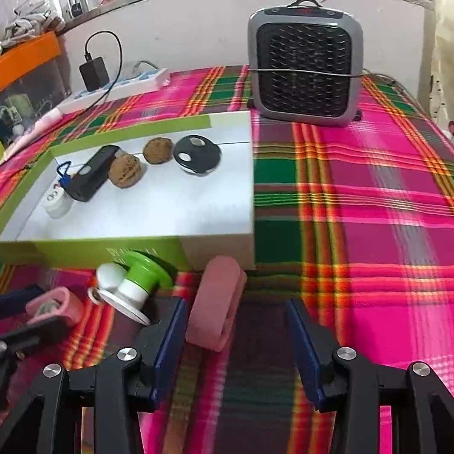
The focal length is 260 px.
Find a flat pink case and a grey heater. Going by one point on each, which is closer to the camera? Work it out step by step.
Flat pink case: at (216, 307), depth ~ 12.3 cm
Grey heater: at (306, 73), depth ~ 21.1 cm
Depths: 12.3 < 21.1
Closer to the camera: flat pink case
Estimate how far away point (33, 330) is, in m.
0.113
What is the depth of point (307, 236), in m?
0.170
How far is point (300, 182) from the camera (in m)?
0.204
